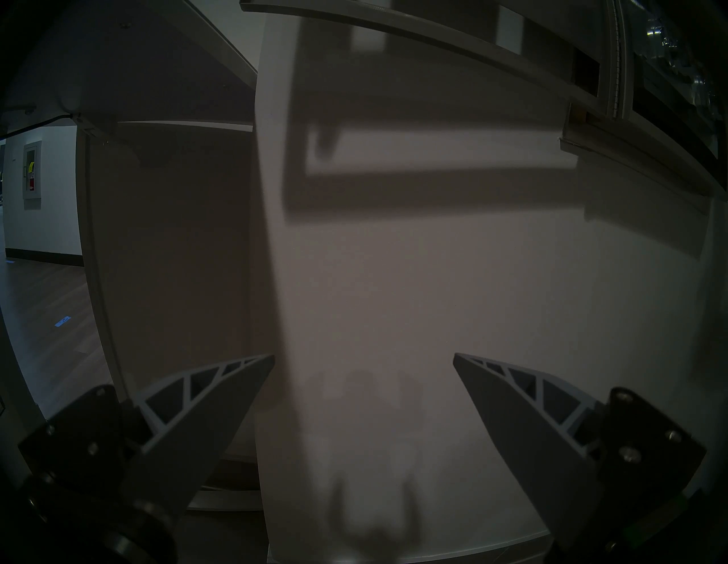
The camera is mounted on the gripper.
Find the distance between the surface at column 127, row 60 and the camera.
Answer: 0.146 m
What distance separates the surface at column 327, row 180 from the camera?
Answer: 0.230 m
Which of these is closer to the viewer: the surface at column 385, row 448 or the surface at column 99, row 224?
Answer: The surface at column 385, row 448
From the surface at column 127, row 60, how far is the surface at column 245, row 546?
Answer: 0.600 m
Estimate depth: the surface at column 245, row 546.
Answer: 0.341 m
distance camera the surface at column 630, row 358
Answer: 0.320 m
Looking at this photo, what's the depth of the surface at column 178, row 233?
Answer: 0.385 m
